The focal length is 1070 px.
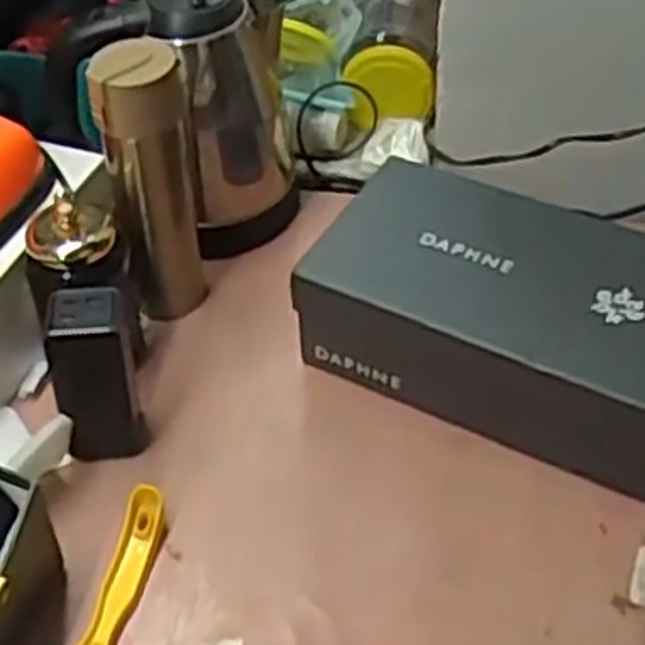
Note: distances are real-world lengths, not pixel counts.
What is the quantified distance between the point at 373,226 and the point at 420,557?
0.24 m

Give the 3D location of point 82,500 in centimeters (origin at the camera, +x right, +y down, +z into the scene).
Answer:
(-17.5, 12.9, 77.6)

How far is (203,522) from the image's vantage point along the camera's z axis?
0.76 m

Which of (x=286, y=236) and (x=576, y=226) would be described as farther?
(x=286, y=236)

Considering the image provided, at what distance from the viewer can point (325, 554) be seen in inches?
29.48

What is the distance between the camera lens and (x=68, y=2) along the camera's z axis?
97.0 centimetres

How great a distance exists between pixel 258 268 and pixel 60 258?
206mm

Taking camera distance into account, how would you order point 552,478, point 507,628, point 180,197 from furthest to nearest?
point 180,197 → point 552,478 → point 507,628

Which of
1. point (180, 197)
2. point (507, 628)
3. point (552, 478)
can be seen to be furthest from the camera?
point (180, 197)

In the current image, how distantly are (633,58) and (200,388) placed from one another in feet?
1.36

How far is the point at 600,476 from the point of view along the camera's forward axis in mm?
769

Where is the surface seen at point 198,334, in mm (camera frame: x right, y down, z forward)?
(-103, 10, 887)

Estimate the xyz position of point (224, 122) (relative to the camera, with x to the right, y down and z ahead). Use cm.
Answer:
(-8.8, -17.9, 94.8)

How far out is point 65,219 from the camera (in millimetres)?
763

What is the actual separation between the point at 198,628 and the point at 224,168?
423 millimetres

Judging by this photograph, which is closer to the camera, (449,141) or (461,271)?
(461,271)

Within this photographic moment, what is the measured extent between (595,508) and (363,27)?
526mm

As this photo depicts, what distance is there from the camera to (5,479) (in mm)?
676

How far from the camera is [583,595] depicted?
2.347 feet

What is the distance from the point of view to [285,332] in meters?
0.87

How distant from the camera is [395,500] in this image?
775 millimetres

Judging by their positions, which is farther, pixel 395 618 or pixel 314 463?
pixel 314 463

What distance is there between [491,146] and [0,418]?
45.1 centimetres
